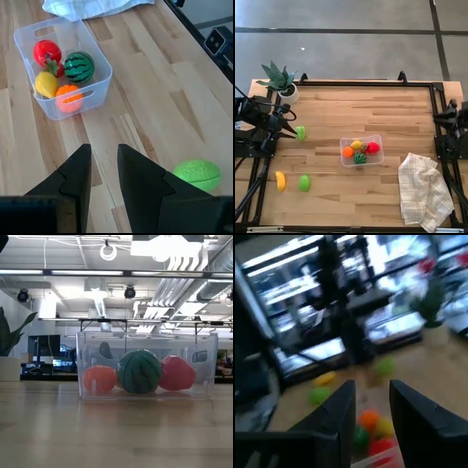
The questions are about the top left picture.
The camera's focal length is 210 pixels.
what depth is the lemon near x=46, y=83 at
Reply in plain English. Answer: From the lens, the lemon near x=46, y=83 is about 37.8 cm away.
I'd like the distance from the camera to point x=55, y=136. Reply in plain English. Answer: The distance between the lens and point x=55, y=136 is 37.6 cm.
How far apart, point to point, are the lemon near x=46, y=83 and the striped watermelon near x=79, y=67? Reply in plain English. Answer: The distance of the lemon near x=46, y=83 from the striped watermelon near x=79, y=67 is about 6.8 cm.
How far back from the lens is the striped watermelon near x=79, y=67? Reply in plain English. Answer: The depth of the striped watermelon near x=79, y=67 is 39.2 cm.
